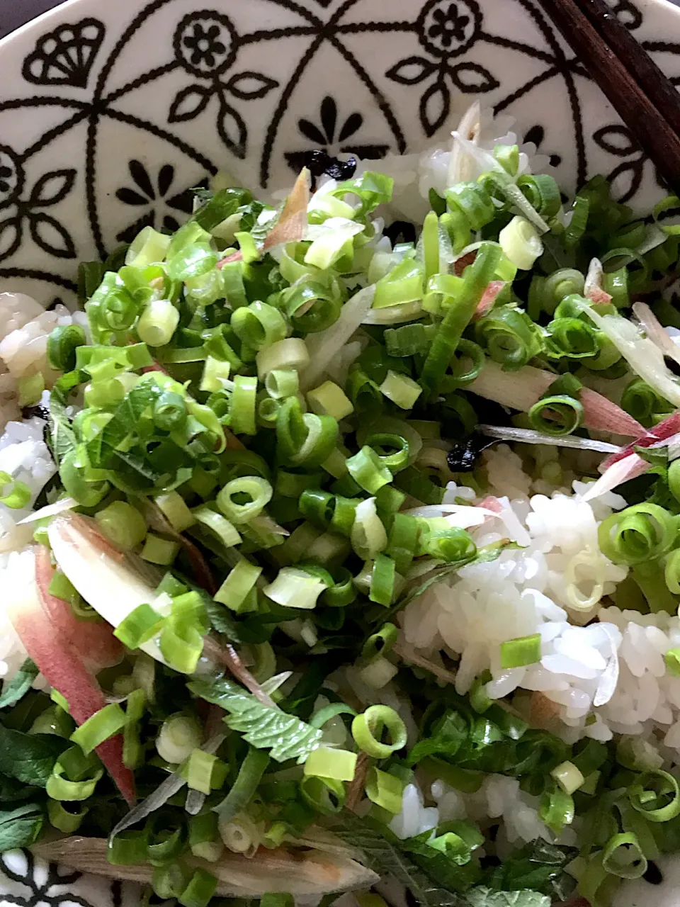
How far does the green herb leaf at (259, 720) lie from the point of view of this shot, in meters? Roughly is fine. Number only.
0.24

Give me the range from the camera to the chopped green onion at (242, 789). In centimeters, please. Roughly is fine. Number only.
24

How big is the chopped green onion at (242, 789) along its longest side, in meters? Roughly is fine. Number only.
0.02

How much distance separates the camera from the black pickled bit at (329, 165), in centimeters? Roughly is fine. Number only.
29

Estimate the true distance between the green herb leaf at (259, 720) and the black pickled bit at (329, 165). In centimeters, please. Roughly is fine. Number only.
12

